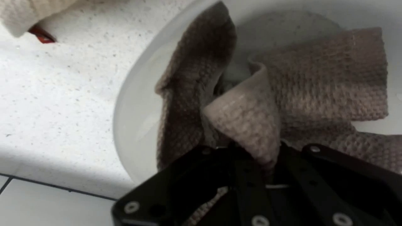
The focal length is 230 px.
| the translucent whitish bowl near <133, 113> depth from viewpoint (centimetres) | 21.9 |
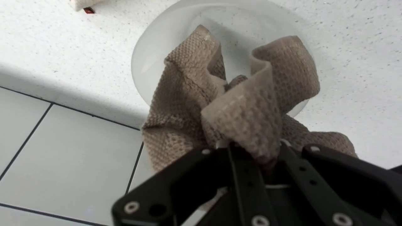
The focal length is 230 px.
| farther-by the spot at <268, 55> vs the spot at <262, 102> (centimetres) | 4.4 |
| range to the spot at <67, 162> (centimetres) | 44.3 |
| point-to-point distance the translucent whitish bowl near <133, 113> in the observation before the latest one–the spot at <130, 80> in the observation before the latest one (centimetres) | 3.9 |
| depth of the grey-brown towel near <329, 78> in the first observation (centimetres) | 13.6 |
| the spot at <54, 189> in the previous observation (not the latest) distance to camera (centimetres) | 34.9 |
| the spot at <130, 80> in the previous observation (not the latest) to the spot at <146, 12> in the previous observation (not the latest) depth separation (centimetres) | 3.9 |
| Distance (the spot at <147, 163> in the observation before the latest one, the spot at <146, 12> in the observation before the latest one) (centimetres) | 17.9 |
